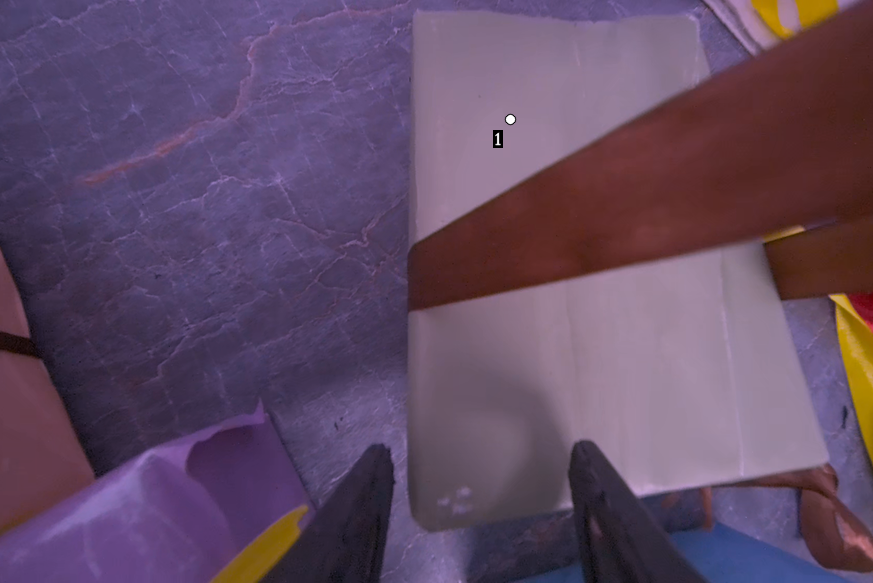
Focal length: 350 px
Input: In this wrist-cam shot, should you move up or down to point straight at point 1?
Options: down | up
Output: up
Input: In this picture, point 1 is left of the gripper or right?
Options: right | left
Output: right
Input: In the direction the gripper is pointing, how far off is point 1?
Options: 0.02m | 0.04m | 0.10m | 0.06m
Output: 0.06m
